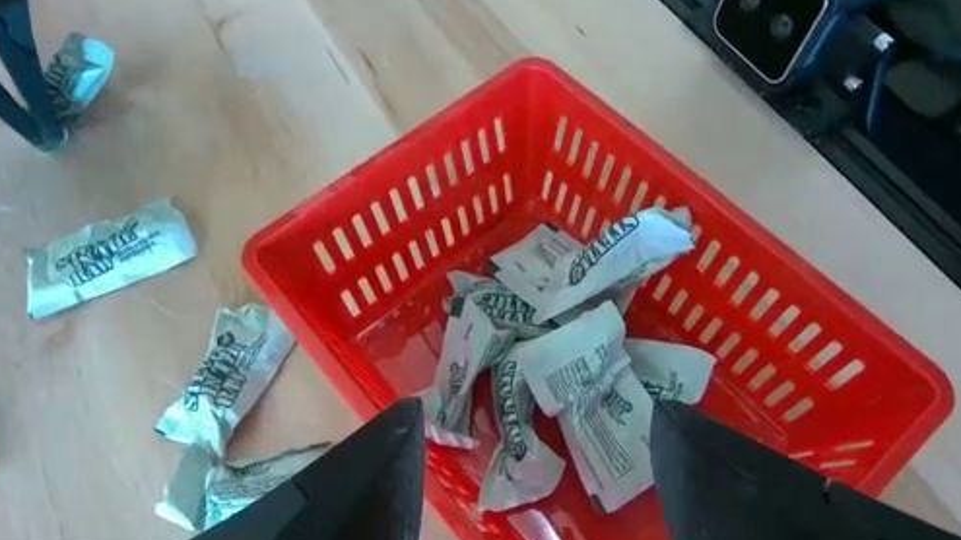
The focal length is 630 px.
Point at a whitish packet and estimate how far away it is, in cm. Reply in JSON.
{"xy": [121, 251], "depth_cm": 23.2}
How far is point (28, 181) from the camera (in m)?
0.252
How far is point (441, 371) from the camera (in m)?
0.199
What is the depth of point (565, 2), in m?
0.291
